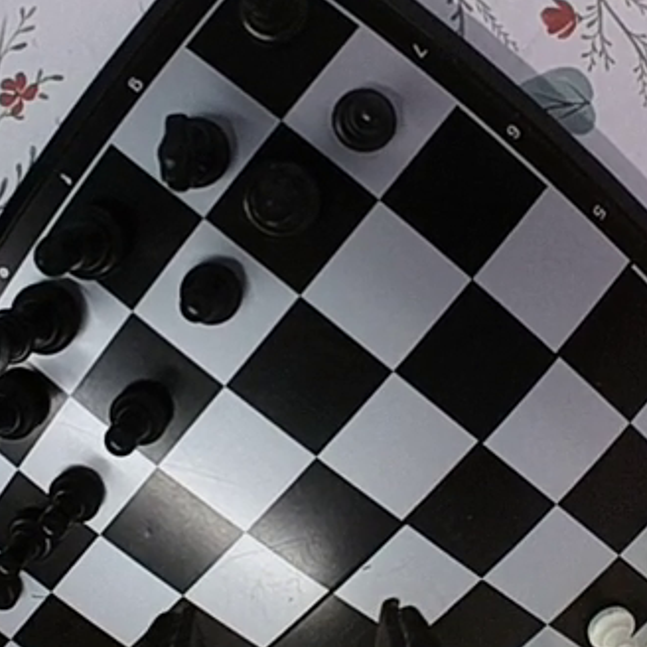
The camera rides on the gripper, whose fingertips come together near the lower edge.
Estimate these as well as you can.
Prompt: Which direction, left or right, aligns the end effector with the small square black-and-white chequered chessboard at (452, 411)?
A: left
B: right
Response: B

Prompt: Find the distance between the black pawn at (141, 415) and the camera.
A: 28.6 centimetres
B: 10.7 centimetres
C: 17.5 centimetres
D: 6.5 centimetres
Response: C

Prompt: Tell me if the tool tip is pointed at the black pawn at (141, 415) with no more than 3 centimetres of miss.
A: Yes
B: No
Response: B

